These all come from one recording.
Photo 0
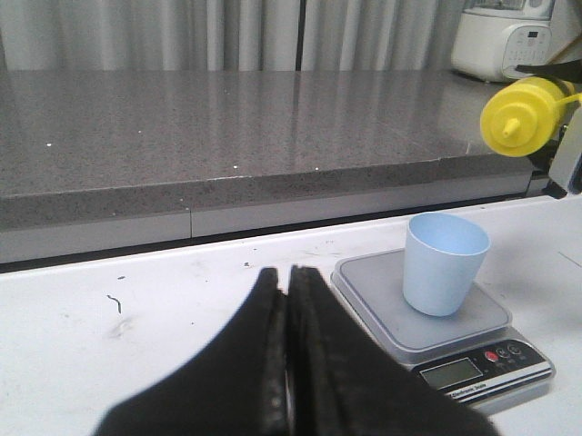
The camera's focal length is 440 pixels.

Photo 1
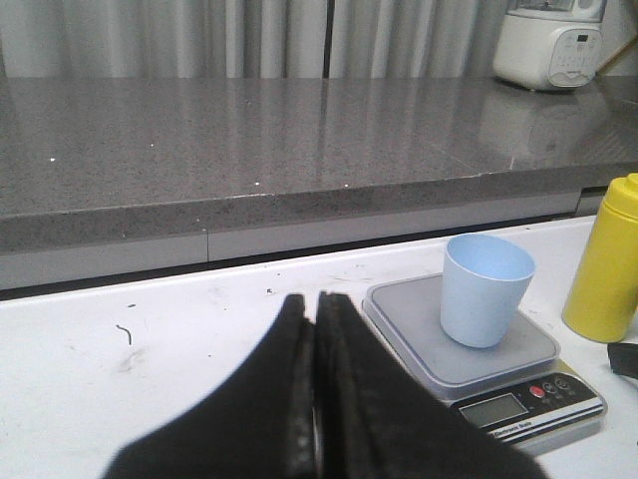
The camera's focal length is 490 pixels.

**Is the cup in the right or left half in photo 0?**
right

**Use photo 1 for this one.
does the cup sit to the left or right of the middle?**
right

